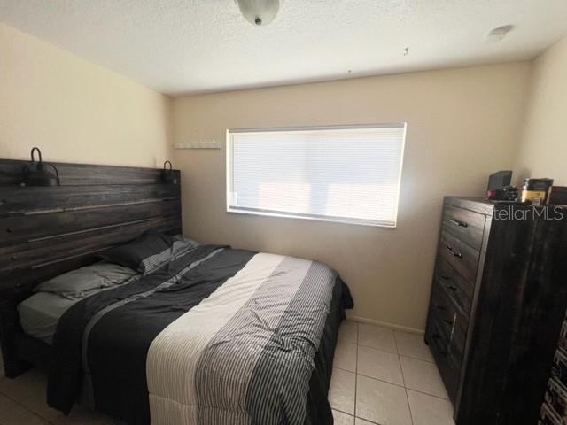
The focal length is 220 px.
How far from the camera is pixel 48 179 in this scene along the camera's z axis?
1471 mm

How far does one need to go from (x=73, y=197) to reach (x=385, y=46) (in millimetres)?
2614

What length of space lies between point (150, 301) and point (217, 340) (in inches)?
25.1

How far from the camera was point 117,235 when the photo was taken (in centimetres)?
211

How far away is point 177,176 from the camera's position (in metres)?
2.72

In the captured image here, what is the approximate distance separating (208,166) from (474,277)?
2583mm

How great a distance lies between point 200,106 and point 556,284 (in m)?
3.17

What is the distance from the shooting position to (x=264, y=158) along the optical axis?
2.48m

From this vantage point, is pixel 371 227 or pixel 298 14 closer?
pixel 298 14

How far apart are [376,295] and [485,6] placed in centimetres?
217

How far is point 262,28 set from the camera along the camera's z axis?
1.40 m

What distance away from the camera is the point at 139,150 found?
2.36m

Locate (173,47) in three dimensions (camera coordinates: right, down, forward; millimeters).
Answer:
(-803, -1203, 1621)

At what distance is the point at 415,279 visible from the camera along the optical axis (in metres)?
2.07

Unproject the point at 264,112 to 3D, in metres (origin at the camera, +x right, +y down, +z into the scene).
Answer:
(-0.20, -1.05, 2.35)

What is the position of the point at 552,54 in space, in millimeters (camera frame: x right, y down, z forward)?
(1772, -1042, 1468)

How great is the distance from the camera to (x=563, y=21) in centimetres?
125

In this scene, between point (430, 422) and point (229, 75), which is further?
point (229, 75)

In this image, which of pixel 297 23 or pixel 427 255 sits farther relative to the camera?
pixel 427 255

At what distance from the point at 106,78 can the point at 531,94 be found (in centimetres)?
346

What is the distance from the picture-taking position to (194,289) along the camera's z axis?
1.69m
